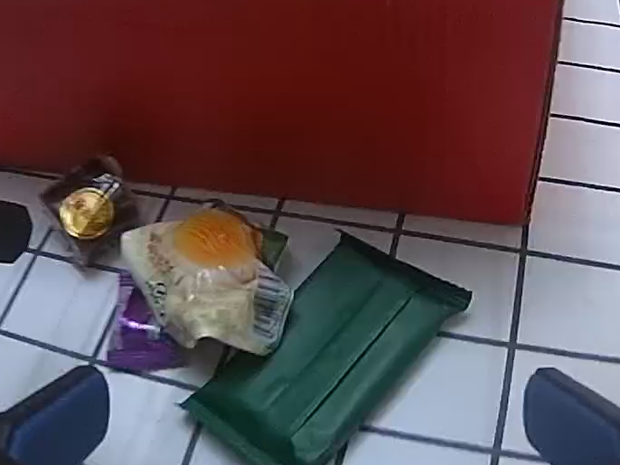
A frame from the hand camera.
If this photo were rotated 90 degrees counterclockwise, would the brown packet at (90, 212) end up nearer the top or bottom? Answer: bottom
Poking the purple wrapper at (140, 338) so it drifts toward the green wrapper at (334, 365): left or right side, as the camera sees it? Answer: left
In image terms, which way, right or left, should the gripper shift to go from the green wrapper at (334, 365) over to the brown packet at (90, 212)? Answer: left
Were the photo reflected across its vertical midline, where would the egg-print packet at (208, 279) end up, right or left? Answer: right
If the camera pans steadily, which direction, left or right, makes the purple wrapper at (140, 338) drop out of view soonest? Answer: right
